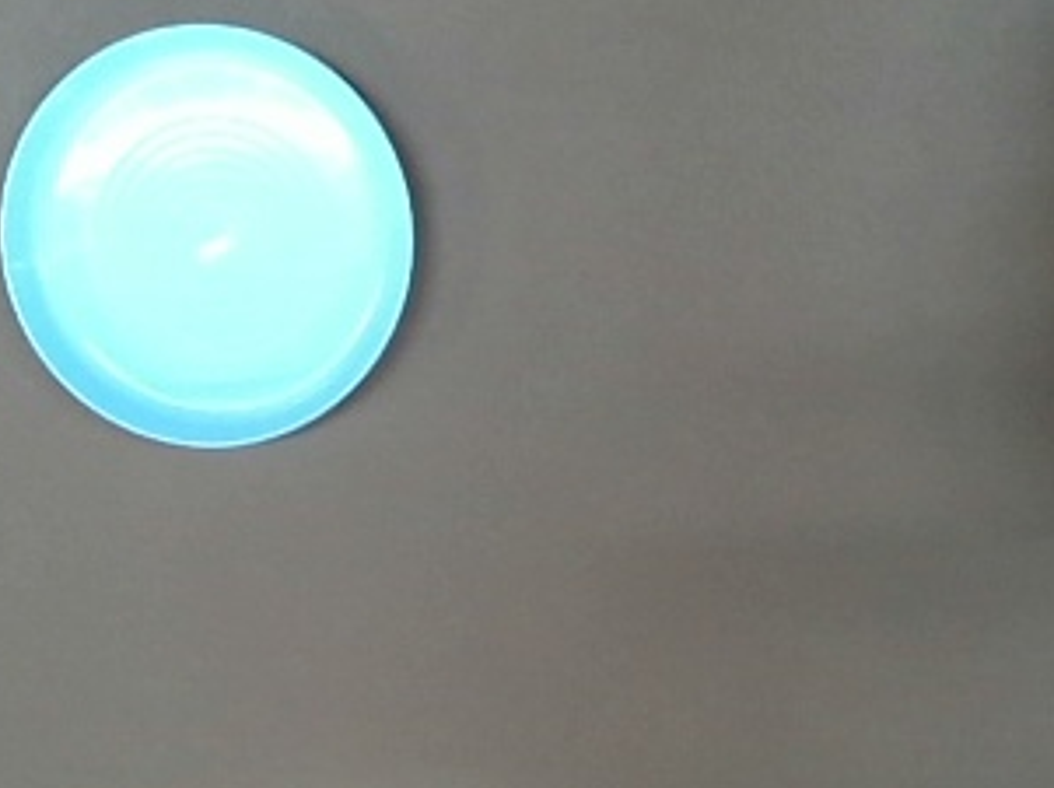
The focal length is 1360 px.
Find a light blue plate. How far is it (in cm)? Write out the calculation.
Position in the image: (208, 208)
Opposite edges: (206, 26), (206, 446)
Size in pixels = 446 − 26 = 420 px
Physical size ≈ 18.5 cm
Depth = focal length × physical size / size in pixels = 1360 × 18.5 / 420 = 59.9 cm
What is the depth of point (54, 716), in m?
0.656
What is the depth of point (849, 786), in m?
0.641
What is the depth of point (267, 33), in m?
0.600
